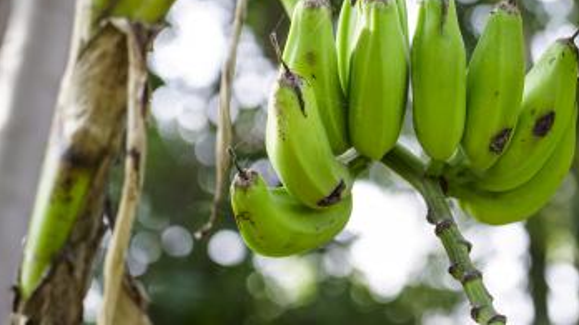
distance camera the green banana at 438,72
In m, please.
1.33 meters
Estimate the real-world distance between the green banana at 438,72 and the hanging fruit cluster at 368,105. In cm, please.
6 centimeters
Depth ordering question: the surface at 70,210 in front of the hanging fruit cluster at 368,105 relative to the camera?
nope
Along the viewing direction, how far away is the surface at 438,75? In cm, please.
133 centimeters
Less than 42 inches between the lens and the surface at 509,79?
nope
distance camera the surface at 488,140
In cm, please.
135 centimeters
